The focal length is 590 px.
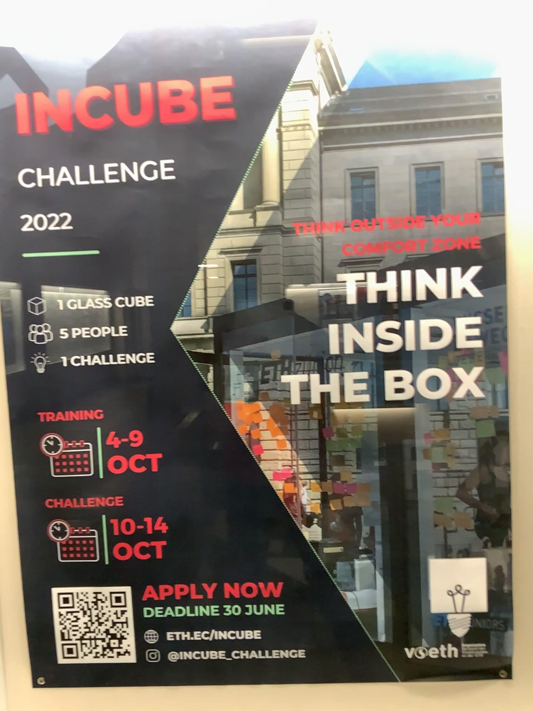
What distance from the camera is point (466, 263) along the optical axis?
37.9 inches

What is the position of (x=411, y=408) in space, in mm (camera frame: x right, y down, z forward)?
(243, 101, 981)

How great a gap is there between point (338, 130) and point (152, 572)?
0.81 meters

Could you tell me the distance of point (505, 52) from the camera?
3.07 ft

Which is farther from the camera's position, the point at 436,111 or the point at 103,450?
the point at 103,450

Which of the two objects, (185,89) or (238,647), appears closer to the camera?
(185,89)

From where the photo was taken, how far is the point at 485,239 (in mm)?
959

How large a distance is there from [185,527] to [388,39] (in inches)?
34.4

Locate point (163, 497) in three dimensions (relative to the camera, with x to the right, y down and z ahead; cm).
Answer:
(-18, 26, 102)

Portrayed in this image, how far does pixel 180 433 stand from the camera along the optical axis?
1008 millimetres

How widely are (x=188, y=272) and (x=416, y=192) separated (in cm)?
40

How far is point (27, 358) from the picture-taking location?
1.01m

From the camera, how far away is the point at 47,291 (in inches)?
39.3

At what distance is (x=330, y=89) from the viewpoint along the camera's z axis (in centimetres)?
94

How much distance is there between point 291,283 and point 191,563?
515 millimetres

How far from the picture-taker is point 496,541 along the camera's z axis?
99 centimetres

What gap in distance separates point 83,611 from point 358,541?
500 mm

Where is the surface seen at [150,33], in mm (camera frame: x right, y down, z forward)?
(-185, -504, 940)

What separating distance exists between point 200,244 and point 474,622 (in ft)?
2.60

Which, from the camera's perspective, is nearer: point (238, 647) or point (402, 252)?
point (402, 252)

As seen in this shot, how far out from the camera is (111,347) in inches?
39.4
